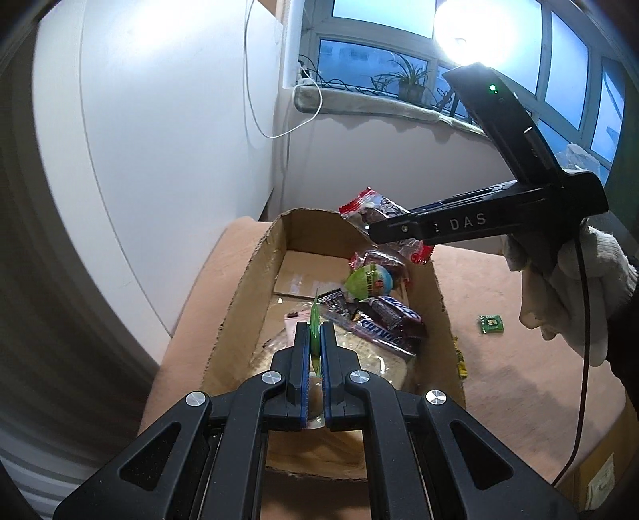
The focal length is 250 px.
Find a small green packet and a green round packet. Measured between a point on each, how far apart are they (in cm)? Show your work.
Small green packet: pixel (491, 323), depth ≈ 25.5 cm
Green round packet: pixel (369, 282), depth ≈ 25.9 cm
Difference across the image ≈ 18.2 cm
Depth difference = 25.9 - 25.5 = 0.4 cm
Distance = √(difference across the image² + depth difference²) = √(18.2² + 0.4²) = 18.2 cm
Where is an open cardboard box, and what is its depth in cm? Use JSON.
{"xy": [243, 280], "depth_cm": 19.9}
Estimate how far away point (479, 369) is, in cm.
21.2
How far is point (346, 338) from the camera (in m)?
0.190
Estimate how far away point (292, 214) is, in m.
0.291
